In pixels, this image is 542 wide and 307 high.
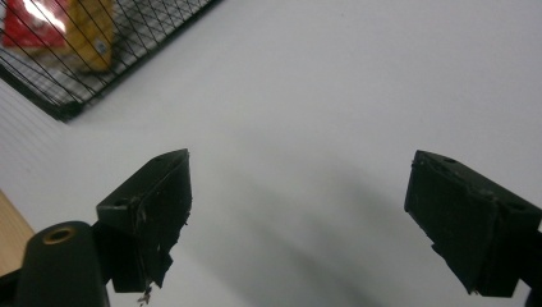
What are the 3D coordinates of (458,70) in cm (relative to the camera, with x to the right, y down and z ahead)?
(14.9, -6.5, 21.9)

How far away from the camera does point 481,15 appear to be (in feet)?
0.820

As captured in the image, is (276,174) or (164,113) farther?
(164,113)

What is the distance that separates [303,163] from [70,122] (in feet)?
0.672

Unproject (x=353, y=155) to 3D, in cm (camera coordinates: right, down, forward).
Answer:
(5.7, 0.2, 19.1)

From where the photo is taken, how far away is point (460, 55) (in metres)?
0.228

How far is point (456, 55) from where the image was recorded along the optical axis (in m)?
0.228

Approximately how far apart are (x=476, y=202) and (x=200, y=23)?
0.979 ft

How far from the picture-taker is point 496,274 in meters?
0.065

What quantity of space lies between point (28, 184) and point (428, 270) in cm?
28.0

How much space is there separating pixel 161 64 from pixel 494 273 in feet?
0.916

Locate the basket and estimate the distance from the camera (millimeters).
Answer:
[95,58], 247 millimeters

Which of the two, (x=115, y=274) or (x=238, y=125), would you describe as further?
(x=238, y=125)

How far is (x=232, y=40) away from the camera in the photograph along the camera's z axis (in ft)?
0.896

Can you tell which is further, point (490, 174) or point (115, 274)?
point (490, 174)

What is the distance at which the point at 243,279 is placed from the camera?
0.158 meters

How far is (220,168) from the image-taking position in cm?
19.8

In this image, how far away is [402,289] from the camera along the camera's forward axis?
14.6 centimetres
